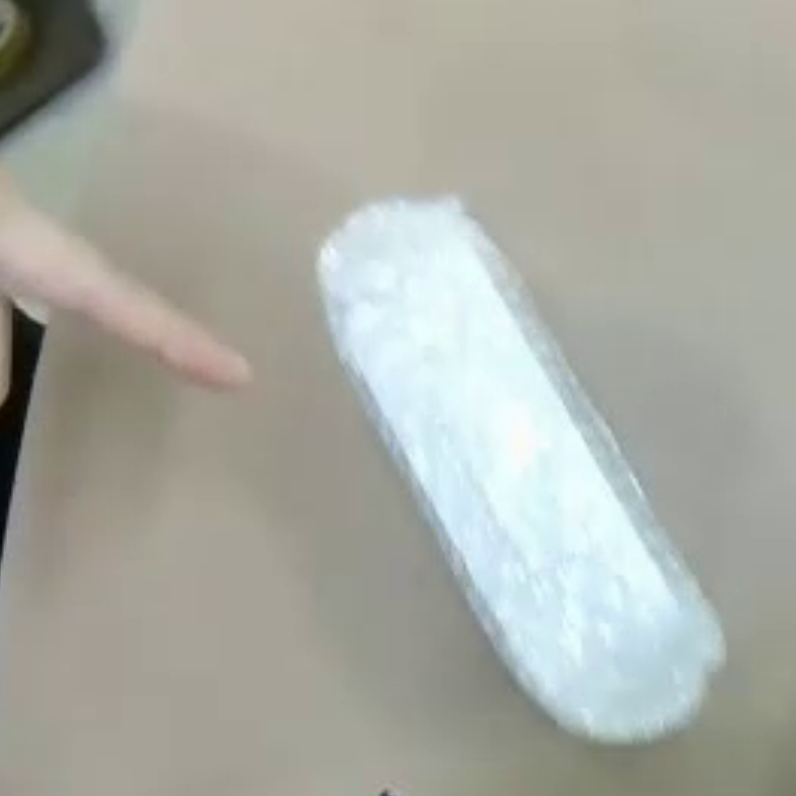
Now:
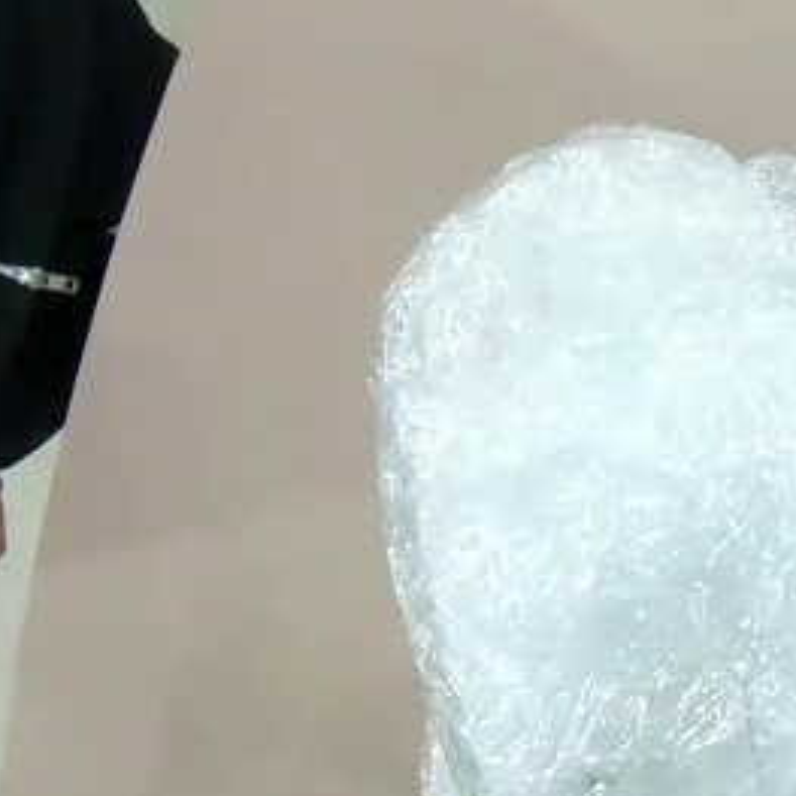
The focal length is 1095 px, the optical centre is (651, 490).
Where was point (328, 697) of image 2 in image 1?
out of view
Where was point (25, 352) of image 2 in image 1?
out of view
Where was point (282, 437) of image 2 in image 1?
[211, 761]
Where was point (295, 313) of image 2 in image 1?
[202, 624]
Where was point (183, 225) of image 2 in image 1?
[68, 539]
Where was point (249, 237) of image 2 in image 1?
[141, 545]
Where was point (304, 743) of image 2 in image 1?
out of view
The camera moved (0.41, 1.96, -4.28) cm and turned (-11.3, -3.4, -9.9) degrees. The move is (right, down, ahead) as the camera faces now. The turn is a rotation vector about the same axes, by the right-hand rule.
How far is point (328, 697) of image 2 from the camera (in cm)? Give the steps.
In image 1: out of view, so can't triangulate
Depth ~ 45.7 cm
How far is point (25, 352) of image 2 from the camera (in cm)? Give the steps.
In image 1: out of view, so can't triangulate
Depth ~ 50.4 cm
